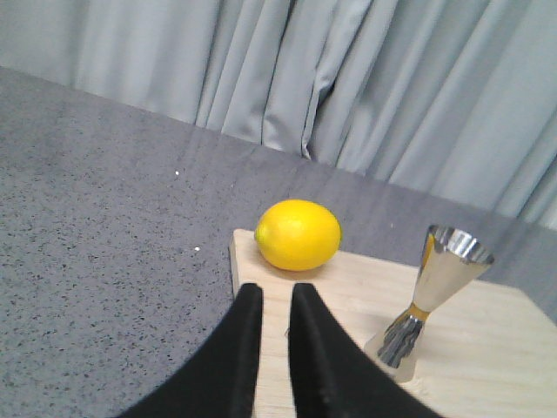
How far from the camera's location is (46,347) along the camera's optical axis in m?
0.269

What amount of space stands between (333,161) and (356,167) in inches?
1.74

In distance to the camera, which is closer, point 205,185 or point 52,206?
point 52,206

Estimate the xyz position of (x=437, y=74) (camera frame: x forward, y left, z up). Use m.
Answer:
(0.751, -0.275, 0.203)

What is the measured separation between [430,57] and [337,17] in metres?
0.197

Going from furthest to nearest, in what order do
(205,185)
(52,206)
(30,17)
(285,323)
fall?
(30,17) → (205,185) → (52,206) → (285,323)

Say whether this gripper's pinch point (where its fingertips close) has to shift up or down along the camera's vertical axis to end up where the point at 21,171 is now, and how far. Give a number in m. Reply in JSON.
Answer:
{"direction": "up", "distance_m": 0.053}

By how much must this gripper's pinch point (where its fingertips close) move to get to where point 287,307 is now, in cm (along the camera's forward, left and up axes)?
(23.5, -0.8, -6.2)

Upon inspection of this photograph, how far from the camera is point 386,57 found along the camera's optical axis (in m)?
0.732

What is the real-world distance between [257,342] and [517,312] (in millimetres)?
492

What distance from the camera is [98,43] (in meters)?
0.656

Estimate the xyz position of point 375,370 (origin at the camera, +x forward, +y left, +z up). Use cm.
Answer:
(8.1, -1.8, -3.3)

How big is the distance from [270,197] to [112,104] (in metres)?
0.295

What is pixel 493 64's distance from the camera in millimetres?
754

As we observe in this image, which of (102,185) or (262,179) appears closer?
(102,185)

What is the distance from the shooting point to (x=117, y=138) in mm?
561

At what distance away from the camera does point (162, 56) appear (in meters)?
0.658

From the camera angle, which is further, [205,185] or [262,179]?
[262,179]

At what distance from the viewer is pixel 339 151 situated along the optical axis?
0.793 m

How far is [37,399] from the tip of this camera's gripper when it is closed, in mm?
200

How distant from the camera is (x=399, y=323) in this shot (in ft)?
1.061

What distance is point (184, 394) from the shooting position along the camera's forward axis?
0.067 metres

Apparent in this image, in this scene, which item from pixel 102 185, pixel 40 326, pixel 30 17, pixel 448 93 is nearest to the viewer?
pixel 40 326

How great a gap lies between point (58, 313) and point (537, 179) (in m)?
0.879

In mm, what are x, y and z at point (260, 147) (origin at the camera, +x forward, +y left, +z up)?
(729, 31, 74)

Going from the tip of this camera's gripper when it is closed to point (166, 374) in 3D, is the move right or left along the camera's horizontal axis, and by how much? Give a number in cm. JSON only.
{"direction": "left", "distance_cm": 1.8}

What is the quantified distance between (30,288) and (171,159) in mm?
284
